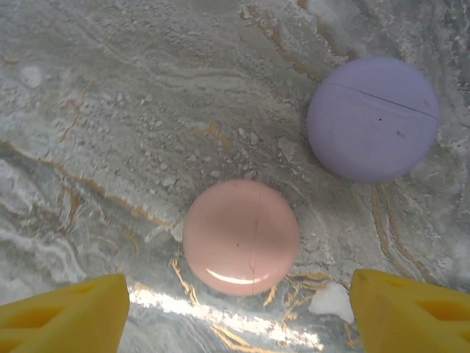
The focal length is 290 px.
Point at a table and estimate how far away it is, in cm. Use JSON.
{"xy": [110, 110], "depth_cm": 13.5}
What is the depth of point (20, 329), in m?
0.06
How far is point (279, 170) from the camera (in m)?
0.13
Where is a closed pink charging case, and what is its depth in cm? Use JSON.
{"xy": [241, 237], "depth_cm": 11.5}
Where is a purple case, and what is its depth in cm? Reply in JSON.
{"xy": [373, 120], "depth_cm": 10.8}
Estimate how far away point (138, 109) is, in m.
0.13
